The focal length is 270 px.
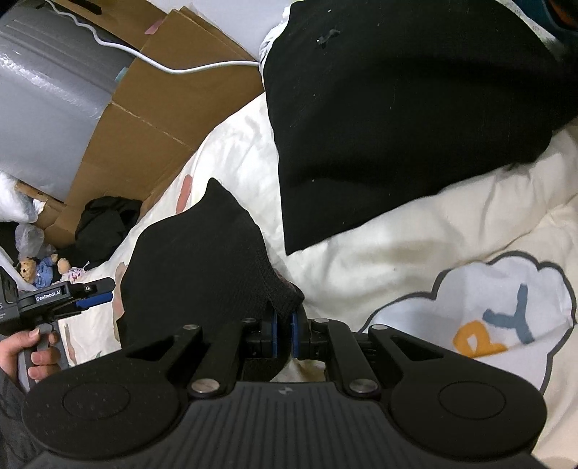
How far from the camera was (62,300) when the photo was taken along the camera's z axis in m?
0.219

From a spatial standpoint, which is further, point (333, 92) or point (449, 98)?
point (333, 92)

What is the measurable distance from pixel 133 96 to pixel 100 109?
203 millimetres

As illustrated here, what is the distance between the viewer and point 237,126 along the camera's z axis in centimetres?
36.2

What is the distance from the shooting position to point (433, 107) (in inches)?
4.95

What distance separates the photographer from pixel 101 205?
0.622 m

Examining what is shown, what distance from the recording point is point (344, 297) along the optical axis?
17.5 centimetres

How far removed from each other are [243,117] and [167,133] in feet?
0.670

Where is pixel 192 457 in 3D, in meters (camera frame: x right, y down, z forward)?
(-0.016, 0.037, 0.034)

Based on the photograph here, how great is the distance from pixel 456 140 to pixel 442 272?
0.077m

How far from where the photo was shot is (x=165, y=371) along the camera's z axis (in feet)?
0.192

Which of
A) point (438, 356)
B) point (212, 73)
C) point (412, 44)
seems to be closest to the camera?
point (438, 356)

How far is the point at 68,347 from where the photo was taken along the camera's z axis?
25.35 inches

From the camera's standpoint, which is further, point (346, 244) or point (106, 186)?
point (106, 186)

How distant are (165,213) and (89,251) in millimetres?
408

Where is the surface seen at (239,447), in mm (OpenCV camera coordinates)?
(-9, 37, 38)

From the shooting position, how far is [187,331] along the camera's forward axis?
0.278ft

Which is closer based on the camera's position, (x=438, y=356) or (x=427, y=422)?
(x=427, y=422)

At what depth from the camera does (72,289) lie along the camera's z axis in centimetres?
23.2

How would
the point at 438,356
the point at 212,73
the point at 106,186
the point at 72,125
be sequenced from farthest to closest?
the point at 106,186
the point at 72,125
the point at 212,73
the point at 438,356

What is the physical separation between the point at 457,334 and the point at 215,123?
488 mm

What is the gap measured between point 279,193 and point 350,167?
11.0cm

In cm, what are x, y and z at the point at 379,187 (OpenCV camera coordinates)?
(6.1, -3.8, 16.8)
